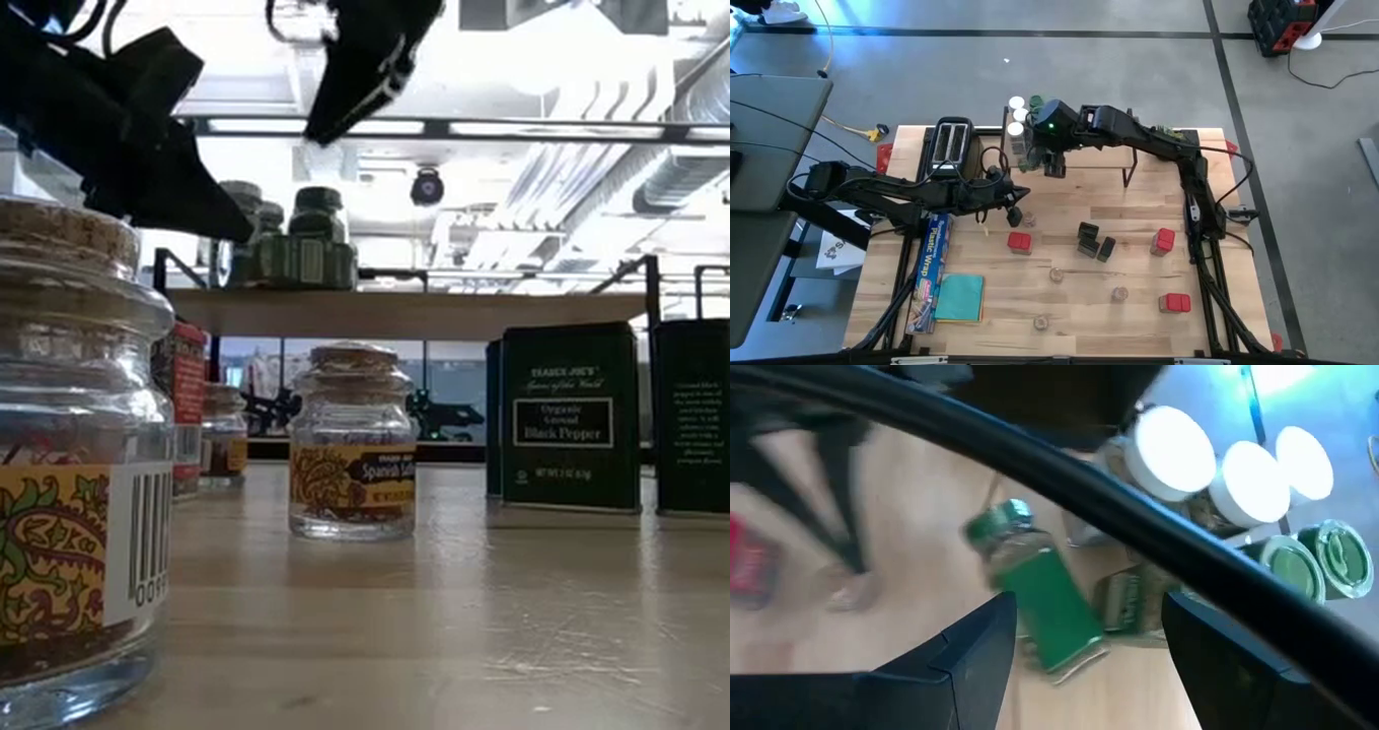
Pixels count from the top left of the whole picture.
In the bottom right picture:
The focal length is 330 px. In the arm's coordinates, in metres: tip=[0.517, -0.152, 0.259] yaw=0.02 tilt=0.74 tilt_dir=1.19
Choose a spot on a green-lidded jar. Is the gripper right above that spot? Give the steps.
Green-lidded jar: at (1035, 593)
Spot straight below the gripper: (1031, 622)
Offset right in the picture ≈ 0.001 m
Offset up in the picture ≈ 0.016 m
Picture right, in the arm's axes = (cos(yaw), sin(yaw)) = (cos(0.02), sin(0.02)) = (1.000, 0.020)
Picture up, in the arm's axes = (-sin(yaw), cos(yaw)) = (-0.020, 1.000)
Move = offset right × picture right + offset up × picture up = 0.001 × (1.000, 0.020) + 0.016 × (-0.020, 1.000) = (0.001, 0.016) m
Goal = tip + move = (0.517, -0.152) + (0.001, 0.016) = (0.518, -0.136) m
Length of the move = √(0.001² + 0.016²) = 0.016 m
Lined up (within 0.02 m)? 0.016 < 0.02, so yes
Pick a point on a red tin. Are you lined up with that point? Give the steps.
Red tin: at (749, 569)
Spot straight below the gripper: (1031, 622)
Offset right in the picture ≈ -0.192 m
Offset up in the picture ≈ 0.044 m
Picture right, in the arm's axes = (cos(yaw), sin(yaw)) = (cos(0.02), sin(0.02)) = (1.000, 0.020)
Picture up, in the arm's axes = (-sin(yaw), cos(yaw)) = (-0.020, 1.000)
Move = offset right × picture right + offset up × picture up = -0.192 × (1.000, 0.020) + 0.044 × (-0.020, 1.000) = (-0.193, 0.040) m
Goal = tip + move = (0.517, -0.152) + (-0.193, 0.040) = (0.324, -0.112) m
Length of the move = √((-0.193)² + 0.040²) = 0.197 m
Lined up (within 0.02 m)? 0.197 ≥ 0.02, so no
